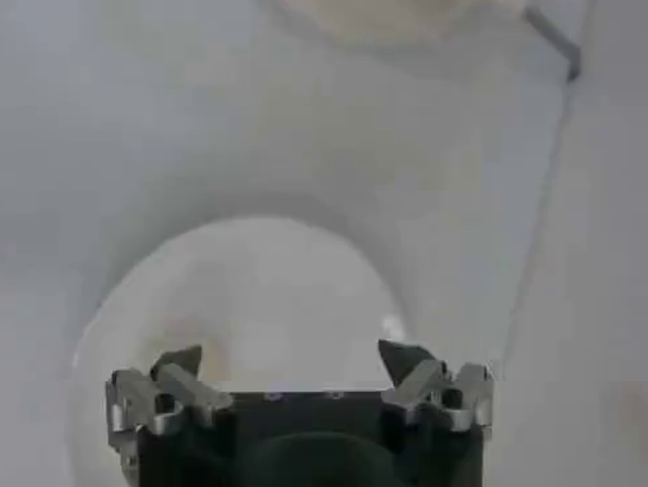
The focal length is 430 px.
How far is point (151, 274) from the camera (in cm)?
33.9
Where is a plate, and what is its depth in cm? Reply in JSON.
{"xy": [257, 305], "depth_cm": 38.2}
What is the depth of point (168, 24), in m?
0.347
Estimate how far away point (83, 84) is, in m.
0.327
